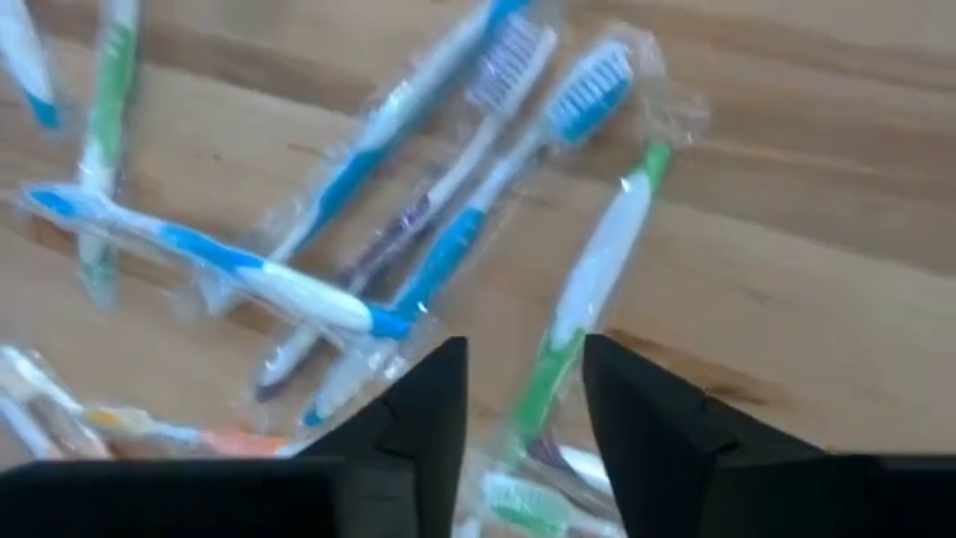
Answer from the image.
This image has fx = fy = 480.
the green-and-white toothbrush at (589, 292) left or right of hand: right
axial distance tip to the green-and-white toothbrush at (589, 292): 48 mm
